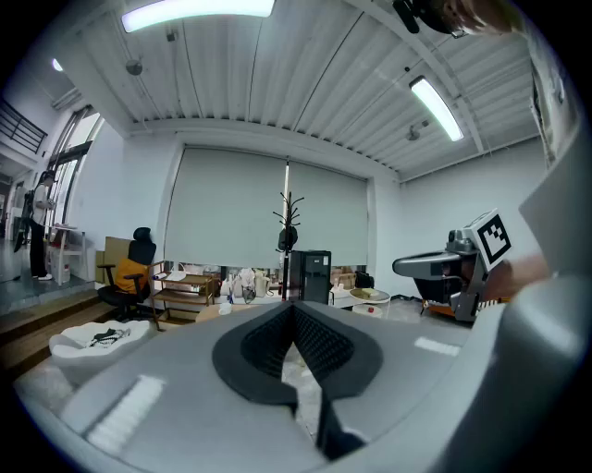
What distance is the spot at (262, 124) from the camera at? 190 cm
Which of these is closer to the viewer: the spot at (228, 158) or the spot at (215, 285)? the spot at (215, 285)
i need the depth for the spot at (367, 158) 256 cm
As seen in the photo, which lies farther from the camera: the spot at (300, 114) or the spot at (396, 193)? the spot at (396, 193)
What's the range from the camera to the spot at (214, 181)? 192 cm
